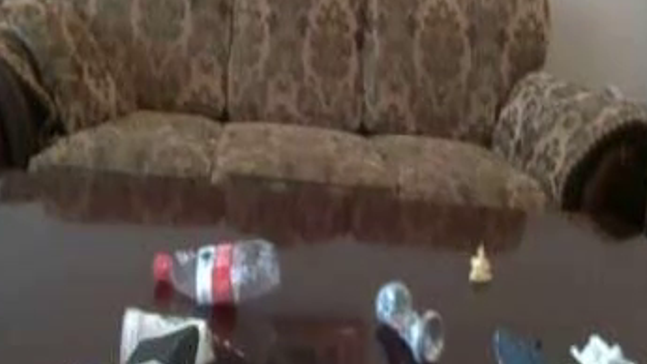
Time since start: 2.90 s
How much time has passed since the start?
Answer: 2.90 s
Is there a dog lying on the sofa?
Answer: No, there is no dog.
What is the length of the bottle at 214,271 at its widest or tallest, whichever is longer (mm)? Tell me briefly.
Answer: Taking its longest dimension, the bottle at 214,271 measures about 205mm.
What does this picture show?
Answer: A dark, shiny tabletop with a clear plastic bottle with a red cap and several other small items on it, in front of a patterned three-seat sofa.
